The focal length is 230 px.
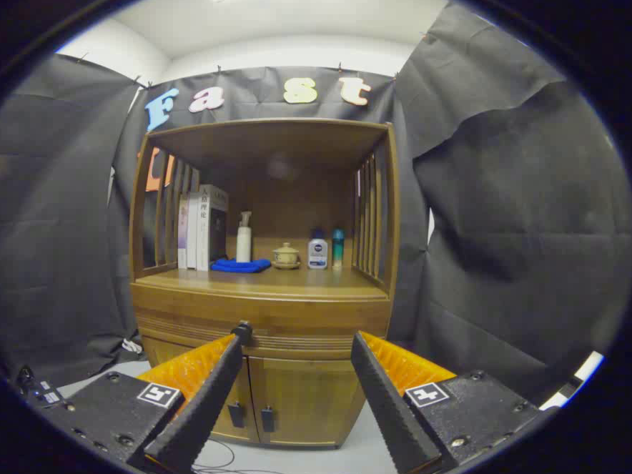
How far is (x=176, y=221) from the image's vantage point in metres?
0.59

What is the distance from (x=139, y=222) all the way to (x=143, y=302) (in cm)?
20.9

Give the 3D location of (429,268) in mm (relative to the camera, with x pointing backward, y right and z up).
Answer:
(-978, 533, -162)

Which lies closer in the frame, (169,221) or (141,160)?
(141,160)

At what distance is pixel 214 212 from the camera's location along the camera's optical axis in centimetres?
63.6

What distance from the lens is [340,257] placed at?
0.75 m

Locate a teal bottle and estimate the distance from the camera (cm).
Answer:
(339, 249), 74.7 cm

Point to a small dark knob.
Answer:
[243,330]

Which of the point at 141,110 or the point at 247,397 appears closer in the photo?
the point at 247,397

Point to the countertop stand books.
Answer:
[202,230]

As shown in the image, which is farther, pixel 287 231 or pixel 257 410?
pixel 287 231

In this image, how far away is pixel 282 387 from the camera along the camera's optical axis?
15.10 inches

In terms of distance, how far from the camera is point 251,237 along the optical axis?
2.336 feet

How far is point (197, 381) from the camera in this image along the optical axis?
74 millimetres

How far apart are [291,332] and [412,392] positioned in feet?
1.18

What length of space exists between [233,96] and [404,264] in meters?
1.34

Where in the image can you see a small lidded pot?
(286, 255)

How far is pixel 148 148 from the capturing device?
413mm

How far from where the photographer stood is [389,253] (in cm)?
43.4

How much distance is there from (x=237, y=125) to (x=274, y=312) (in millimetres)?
462

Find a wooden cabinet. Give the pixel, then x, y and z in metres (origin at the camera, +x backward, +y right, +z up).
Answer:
[264, 299], at (-0.389, -0.091, -0.128)

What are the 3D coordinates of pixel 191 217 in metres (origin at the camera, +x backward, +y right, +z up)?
(-0.595, -0.356, 0.068)

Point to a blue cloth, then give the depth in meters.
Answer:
[242,266], 0.622 meters
